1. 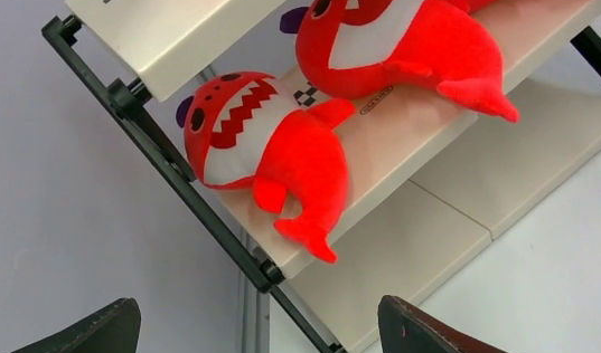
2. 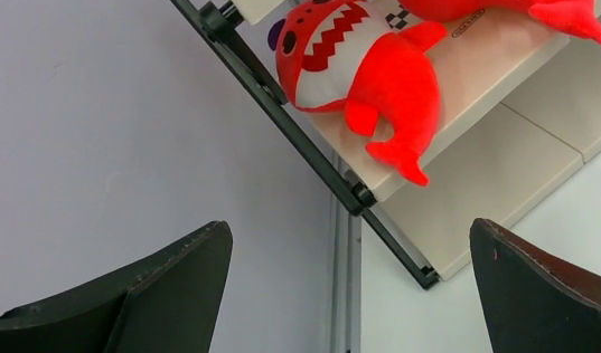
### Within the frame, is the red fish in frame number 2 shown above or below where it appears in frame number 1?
Above.

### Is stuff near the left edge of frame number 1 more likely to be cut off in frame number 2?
No.

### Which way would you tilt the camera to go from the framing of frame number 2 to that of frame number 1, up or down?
Up.

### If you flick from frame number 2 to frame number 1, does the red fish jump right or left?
Left.

